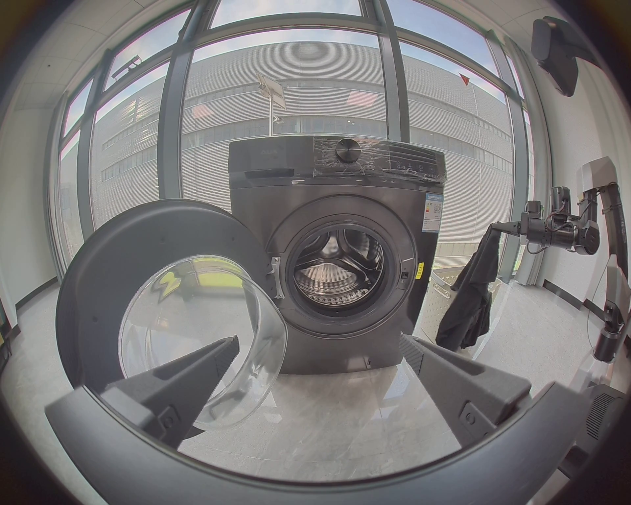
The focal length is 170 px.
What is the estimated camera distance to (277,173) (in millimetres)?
385

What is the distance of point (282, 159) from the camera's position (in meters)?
0.37

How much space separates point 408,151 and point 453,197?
103.2cm

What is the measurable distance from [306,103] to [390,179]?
92.9 centimetres

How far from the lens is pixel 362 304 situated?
560 mm

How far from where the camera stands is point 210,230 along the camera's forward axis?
0.848ft

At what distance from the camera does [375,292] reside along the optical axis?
1.819 feet

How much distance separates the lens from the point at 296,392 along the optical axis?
0.53 meters

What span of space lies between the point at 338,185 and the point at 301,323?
430 millimetres

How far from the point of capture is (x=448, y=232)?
1.11 meters

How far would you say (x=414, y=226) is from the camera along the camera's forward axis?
43.5cm

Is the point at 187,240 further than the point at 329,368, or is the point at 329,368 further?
the point at 329,368

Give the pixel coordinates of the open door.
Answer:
[164,295]

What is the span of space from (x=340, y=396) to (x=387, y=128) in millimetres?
1442

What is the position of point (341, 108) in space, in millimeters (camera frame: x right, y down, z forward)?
(174, -907, 873)

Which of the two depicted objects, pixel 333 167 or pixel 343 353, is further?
pixel 343 353

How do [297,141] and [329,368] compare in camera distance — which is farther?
[329,368]

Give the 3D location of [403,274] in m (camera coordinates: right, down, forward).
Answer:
(0.275, 0.072, 0.488)
